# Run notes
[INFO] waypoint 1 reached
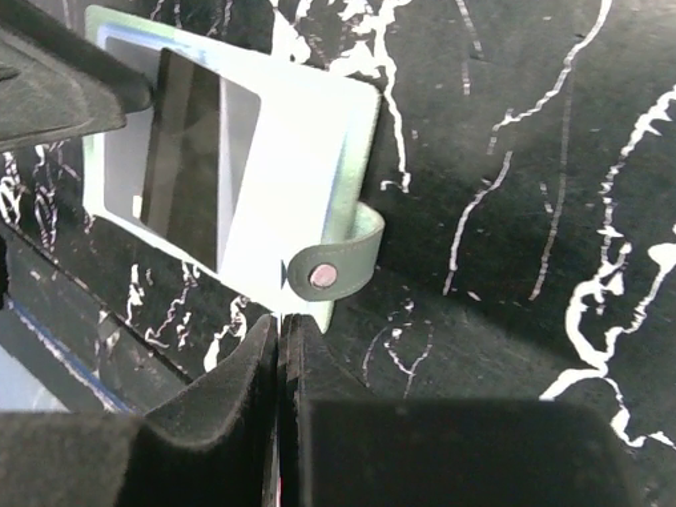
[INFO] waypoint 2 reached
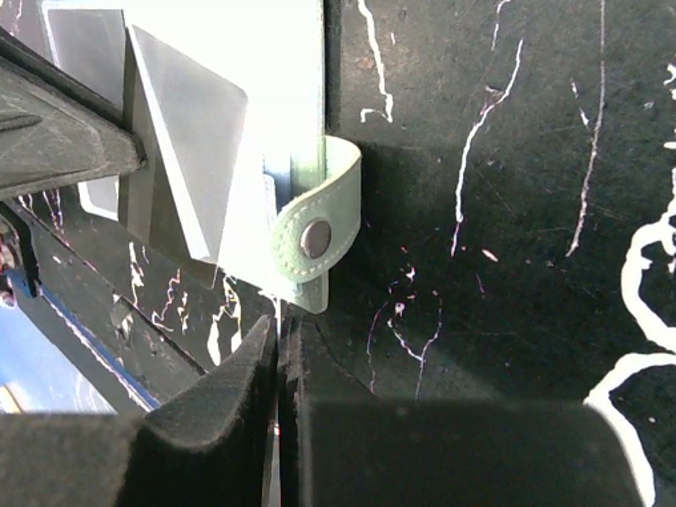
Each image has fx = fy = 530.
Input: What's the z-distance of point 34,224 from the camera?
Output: As far as I can tell, point 34,224 is 358 millimetres from the camera.
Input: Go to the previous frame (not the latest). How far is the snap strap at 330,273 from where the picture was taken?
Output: The snap strap at 330,273 sits 166 millimetres from the camera.
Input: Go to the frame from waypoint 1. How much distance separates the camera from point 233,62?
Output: Looking through the camera, point 233,62 is about 199 millimetres away.
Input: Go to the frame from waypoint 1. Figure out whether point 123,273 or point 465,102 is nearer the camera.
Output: In the comparison between point 465,102 and point 123,273, the closer to the camera is point 465,102.
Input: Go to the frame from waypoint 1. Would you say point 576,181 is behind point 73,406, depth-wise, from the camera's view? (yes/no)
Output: no
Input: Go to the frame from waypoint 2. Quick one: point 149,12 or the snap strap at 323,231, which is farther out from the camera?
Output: Between the snap strap at 323,231 and point 149,12, the object deeper in the scene is point 149,12.
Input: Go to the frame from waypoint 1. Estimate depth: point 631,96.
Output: The range from the camera to point 631,96 is 142 millimetres.
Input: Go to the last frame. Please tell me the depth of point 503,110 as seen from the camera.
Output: The camera sees point 503,110 at a depth of 119 millimetres.
